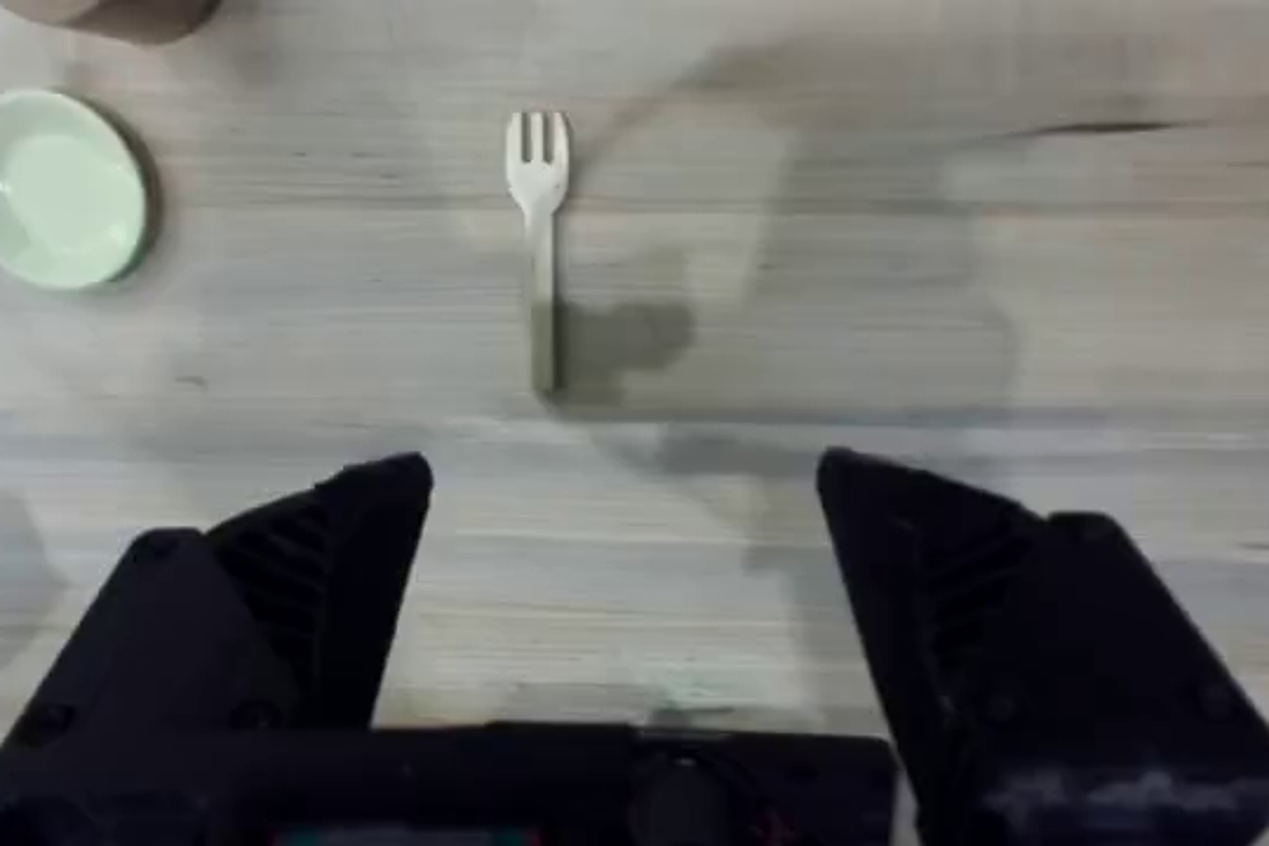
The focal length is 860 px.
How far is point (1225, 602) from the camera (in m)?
0.372
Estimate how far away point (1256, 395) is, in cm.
34.7
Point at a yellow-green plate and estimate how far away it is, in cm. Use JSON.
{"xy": [50, 184], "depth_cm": 35.5}
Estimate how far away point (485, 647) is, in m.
0.406
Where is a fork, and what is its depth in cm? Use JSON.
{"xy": [536, 130], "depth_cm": 33.7}
